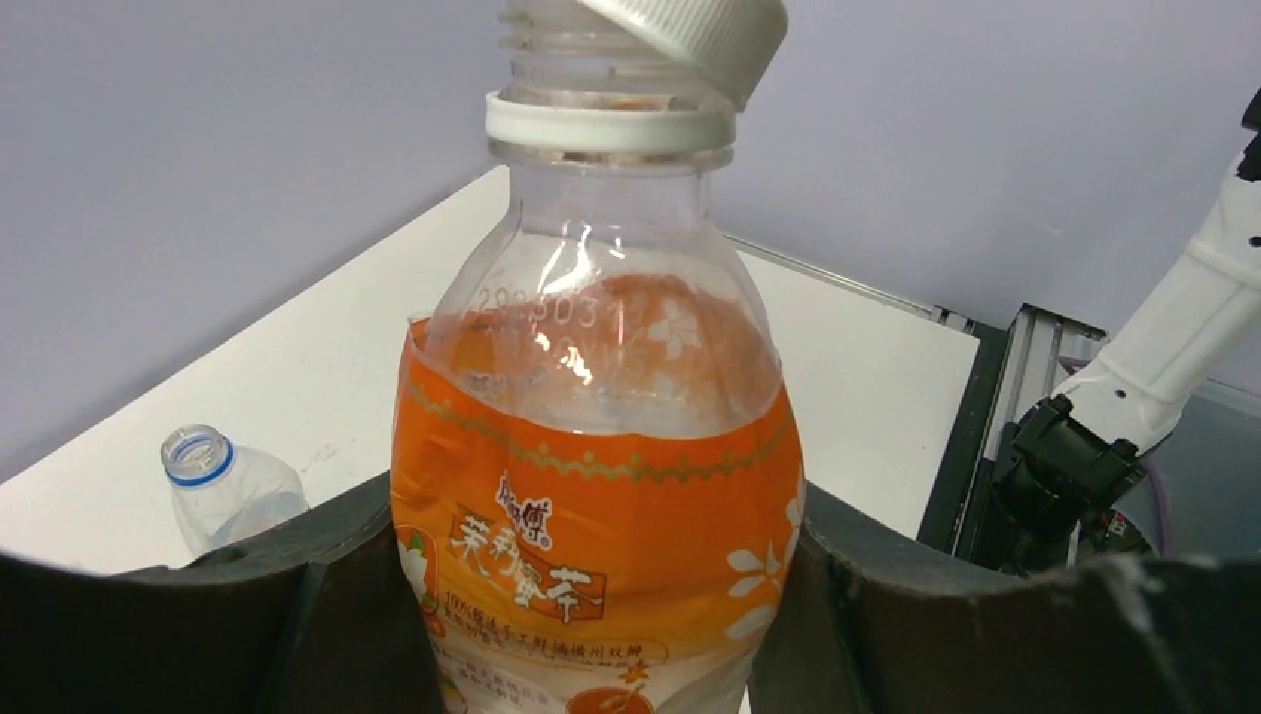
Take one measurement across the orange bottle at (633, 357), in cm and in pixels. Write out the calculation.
Physical size ≈ 4.8 cm
Endpoints: (403, 357), (776, 357)
Size in pixels = 776 − 403 = 373 px
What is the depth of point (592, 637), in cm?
7.5
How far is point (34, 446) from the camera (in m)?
0.578
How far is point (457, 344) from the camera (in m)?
0.078
